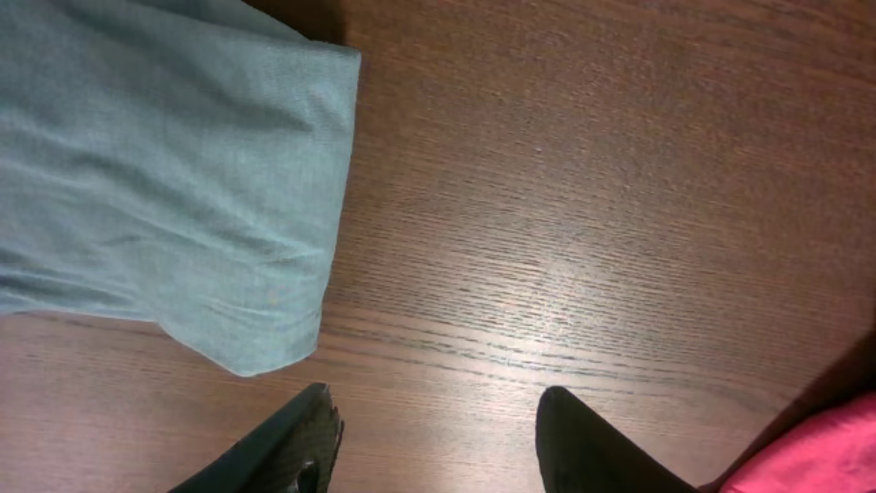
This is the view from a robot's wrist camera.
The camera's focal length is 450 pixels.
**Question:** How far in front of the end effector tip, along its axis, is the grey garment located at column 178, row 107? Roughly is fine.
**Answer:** 8 cm

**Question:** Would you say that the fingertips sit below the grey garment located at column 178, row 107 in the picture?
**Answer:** yep

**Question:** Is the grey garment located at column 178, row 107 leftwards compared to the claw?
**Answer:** yep

